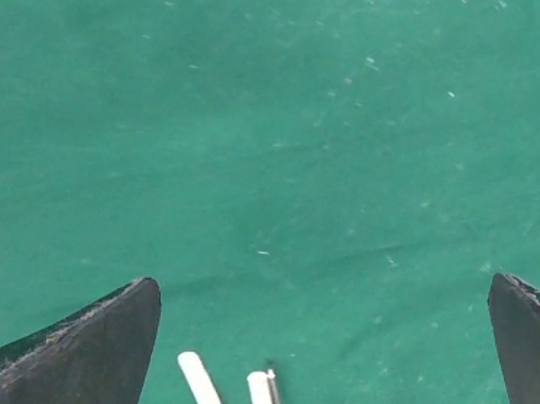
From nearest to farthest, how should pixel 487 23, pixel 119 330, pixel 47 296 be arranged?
pixel 119 330, pixel 487 23, pixel 47 296

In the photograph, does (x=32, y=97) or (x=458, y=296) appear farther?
(x=458, y=296)

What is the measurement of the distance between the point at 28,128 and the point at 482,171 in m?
0.208

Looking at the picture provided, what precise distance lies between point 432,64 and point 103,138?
0.493 feet

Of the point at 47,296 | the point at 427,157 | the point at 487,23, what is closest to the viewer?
the point at 487,23

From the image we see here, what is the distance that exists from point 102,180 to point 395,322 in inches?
6.42

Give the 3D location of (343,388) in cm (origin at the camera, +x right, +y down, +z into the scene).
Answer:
(4.1, 10.4, 31.3)

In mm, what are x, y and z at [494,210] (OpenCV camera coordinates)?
(114, 5, 274)

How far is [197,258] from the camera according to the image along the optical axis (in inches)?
11.11

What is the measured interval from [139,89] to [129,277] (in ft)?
0.301

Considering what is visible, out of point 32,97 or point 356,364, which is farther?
point 356,364

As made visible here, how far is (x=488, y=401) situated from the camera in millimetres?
320

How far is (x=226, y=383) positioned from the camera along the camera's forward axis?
31.1 cm

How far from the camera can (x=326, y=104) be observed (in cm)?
25.5

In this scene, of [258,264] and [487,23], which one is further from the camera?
[258,264]

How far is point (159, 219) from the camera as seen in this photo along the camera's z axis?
27.5 cm

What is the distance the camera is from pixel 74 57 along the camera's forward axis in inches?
9.76

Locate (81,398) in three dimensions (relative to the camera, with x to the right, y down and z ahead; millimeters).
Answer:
(-34, 36, 111)

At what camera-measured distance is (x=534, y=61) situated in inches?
9.73

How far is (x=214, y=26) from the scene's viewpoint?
0.243 metres

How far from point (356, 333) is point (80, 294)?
0.139 meters

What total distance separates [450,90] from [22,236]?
0.684 feet

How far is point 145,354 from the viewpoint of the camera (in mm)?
143
